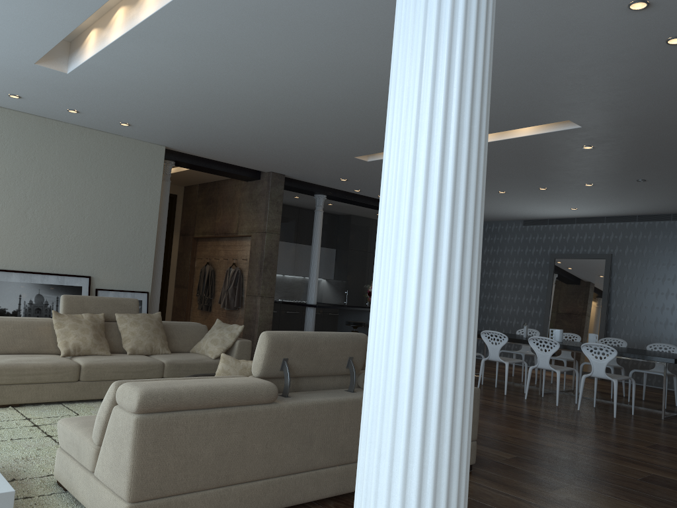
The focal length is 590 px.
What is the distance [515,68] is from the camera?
14.7 ft

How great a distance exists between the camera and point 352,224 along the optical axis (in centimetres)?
1353

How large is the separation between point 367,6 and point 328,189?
676 cm

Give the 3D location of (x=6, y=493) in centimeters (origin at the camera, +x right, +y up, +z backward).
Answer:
(-148, -106, -261)

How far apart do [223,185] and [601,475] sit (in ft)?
25.4

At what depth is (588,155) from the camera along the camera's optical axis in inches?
268

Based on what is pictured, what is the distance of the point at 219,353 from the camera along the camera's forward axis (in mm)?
6190

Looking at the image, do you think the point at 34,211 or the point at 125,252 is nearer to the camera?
the point at 34,211

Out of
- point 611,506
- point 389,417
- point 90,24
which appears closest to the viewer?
point 389,417

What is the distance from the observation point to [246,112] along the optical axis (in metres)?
6.18

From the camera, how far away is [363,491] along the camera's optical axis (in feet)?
2.94

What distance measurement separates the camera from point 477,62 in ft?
3.01

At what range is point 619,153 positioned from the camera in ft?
21.7

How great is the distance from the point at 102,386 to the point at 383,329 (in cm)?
508

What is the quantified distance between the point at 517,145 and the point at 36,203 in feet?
18.6

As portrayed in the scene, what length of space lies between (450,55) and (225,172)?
851cm

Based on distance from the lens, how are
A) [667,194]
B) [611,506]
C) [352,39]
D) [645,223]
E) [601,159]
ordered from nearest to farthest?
[611,506], [352,39], [601,159], [667,194], [645,223]

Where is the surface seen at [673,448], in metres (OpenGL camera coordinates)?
(3.10, -1.80, -5.43)

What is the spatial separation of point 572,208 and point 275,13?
7.94 meters

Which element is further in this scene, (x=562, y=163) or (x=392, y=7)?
(x=562, y=163)

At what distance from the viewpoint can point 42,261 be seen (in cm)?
704

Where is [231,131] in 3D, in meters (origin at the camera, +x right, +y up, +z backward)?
(-1.28, 1.46, -7.00)
